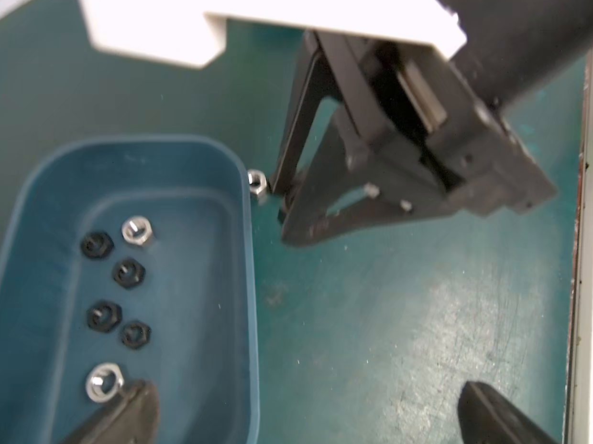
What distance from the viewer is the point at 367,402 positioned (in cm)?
18.4

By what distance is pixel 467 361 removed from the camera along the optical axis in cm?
19.7

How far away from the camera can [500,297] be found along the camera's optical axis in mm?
215

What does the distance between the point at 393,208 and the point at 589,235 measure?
21.9 cm

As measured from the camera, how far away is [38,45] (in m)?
0.280

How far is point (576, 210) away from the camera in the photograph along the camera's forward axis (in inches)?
9.98

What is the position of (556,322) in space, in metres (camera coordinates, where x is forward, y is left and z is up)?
(0.213, -0.179, -0.065)

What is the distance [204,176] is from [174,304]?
0.274ft

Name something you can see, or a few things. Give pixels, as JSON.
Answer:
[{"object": "box", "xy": [247, 290]}]

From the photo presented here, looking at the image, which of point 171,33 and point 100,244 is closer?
point 171,33

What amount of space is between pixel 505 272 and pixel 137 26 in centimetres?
24.8

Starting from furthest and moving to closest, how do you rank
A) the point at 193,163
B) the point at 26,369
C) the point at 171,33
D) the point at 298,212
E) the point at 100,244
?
1. the point at 193,163
2. the point at 100,244
3. the point at 26,369
4. the point at 298,212
5. the point at 171,33

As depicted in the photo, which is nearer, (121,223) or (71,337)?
(71,337)

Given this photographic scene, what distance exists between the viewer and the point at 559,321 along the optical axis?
214 millimetres

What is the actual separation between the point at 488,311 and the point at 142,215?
23.8 centimetres

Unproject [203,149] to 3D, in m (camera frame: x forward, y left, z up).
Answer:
(0.223, 0.064, 0.047)

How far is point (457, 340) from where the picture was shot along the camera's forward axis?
0.659 ft

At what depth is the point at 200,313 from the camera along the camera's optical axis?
0.195 m
